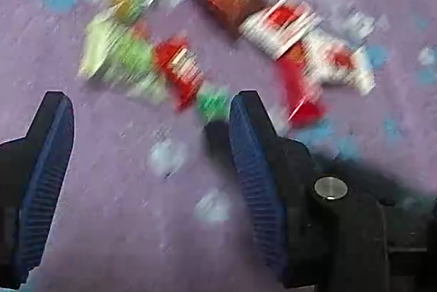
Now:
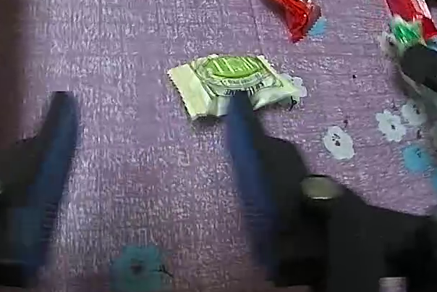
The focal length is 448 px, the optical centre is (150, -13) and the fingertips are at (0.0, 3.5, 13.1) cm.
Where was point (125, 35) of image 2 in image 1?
[23, 89]
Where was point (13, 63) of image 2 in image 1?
out of view
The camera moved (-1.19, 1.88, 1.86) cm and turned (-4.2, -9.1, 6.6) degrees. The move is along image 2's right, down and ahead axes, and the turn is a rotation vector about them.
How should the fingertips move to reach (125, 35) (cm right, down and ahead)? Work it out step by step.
In image 1: (23, 89)
Lens distortion: too large to triangulate
Depth by eye ~ 20.4 cm
Right of the camera = (x - centre x) * depth / focal length = (125 - 150) * 20.4 / 448 = -1.1 cm
Down from the camera = (y - centre y) * depth / focal length = (35 - (-13)) * 20.4 / 448 = 2.2 cm
From the fingertips = (right, down, depth) - fingertips = (-1.1, 2.2, 20.4) - (0.0, 3.5, 13.1) = (-1.1, -1.3, 7.3) cm
Between the fingers? no
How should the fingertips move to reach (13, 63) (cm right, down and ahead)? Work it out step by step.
In image 1: out of view, so can't triangulate
Depth by eye ~ 18.2 cm
Right of the camera ~ -5.8 cm
Down from the camera ~ 3.2 cm
From the fingertips = (right, down, depth) - fingertips = (-5.8, 3.2, 18.2) - (0.0, 3.5, 13.1) = (-5.8, -0.3, 5.1) cm
Between the fingers? no
